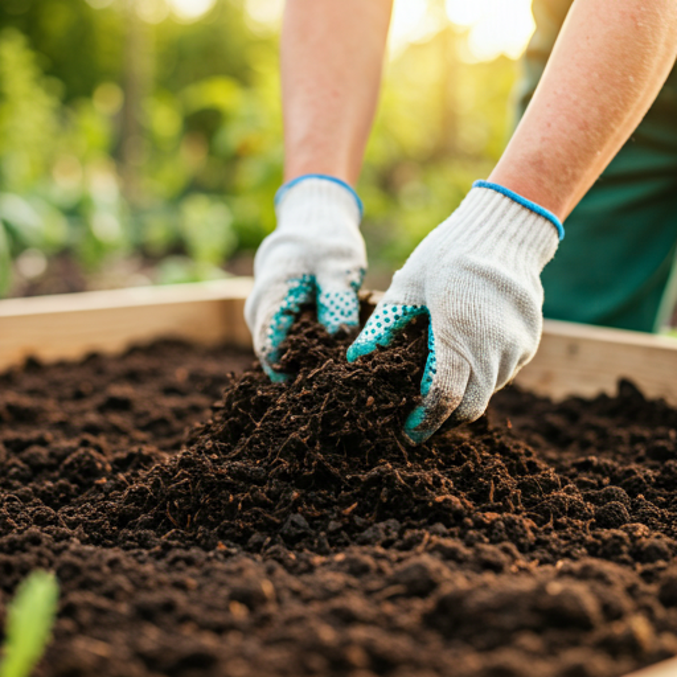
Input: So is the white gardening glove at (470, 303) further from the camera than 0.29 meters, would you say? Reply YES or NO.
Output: YES.
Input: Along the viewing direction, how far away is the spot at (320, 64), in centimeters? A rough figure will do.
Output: 88 centimeters.
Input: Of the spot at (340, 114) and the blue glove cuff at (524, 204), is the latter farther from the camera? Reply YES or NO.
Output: NO.
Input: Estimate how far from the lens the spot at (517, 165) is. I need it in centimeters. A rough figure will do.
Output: 69 centimeters.
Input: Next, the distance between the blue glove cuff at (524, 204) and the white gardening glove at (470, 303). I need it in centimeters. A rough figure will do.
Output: 8 centimeters.
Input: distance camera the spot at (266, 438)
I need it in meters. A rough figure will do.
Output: 0.69 meters.
